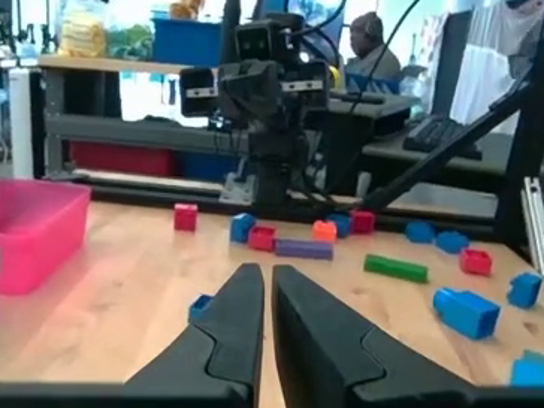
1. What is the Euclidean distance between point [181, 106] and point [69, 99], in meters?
1.861 m.
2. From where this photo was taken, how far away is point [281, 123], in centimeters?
67.1 cm.
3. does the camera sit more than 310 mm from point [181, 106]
Yep.
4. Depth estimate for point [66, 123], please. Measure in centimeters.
245.6 cm.
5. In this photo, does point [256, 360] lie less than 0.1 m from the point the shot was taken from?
Yep.
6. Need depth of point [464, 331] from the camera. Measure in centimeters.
49.0 cm.
